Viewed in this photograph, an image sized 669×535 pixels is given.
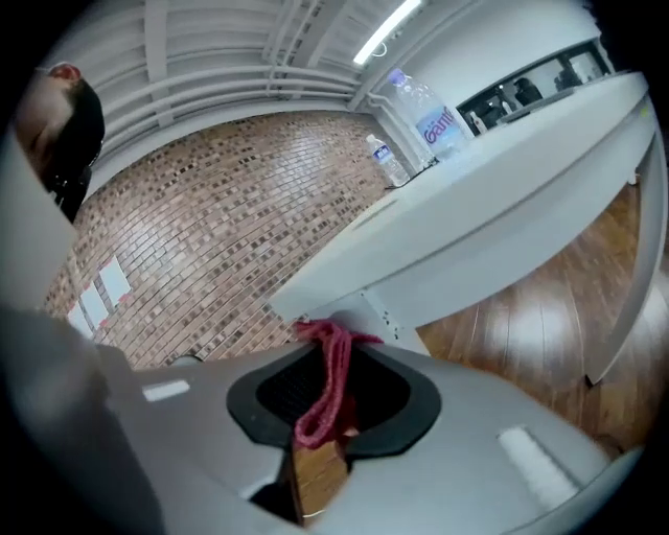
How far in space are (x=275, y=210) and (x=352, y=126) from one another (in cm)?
216.2

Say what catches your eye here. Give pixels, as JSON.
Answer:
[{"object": "tabletop", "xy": [481, 178]}]

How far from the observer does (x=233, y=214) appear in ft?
3.482

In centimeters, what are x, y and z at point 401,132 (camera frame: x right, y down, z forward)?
(120.3, -252.5, 241.6)

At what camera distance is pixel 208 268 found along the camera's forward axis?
0.907 meters

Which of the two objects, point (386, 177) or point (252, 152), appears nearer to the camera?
point (252, 152)

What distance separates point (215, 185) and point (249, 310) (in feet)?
3.381

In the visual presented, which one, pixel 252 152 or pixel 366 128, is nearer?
pixel 252 152

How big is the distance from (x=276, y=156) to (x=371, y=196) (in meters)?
1.226

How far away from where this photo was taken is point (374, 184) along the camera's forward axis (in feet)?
6.706

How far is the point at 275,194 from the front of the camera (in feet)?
4.181

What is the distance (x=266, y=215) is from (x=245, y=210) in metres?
0.173

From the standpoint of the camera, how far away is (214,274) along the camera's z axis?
3.032 ft

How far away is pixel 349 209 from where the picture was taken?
1694mm

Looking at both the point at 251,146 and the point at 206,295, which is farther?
the point at 251,146

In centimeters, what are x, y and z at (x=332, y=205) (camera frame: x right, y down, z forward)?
(-6.9, -59.7, 158.3)

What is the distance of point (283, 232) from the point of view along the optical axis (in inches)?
49.56

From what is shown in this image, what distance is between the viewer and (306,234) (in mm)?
1367
